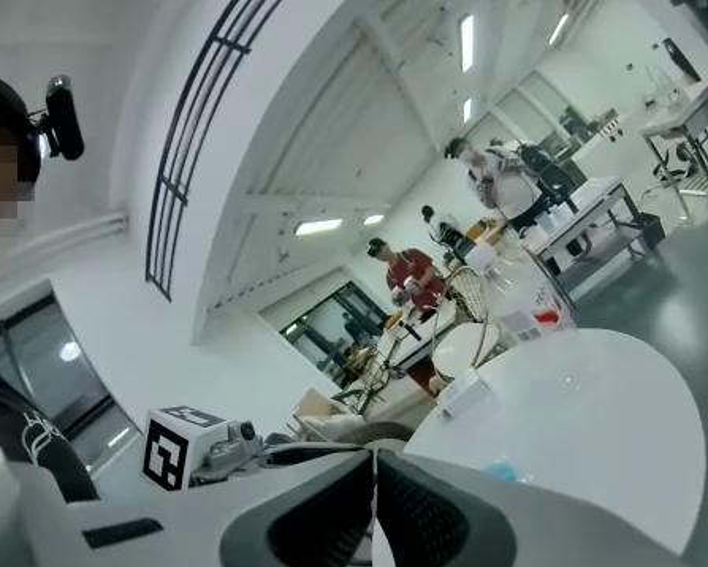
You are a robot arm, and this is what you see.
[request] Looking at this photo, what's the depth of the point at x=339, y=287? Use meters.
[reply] 6.003 m
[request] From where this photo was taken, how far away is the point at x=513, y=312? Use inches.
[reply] 8.9 in
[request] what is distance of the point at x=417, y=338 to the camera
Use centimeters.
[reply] 163.2 cm
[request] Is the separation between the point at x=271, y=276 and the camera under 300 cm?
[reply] nope
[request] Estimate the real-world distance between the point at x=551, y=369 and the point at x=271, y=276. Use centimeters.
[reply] 445.6 cm
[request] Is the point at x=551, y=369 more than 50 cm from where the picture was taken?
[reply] nope
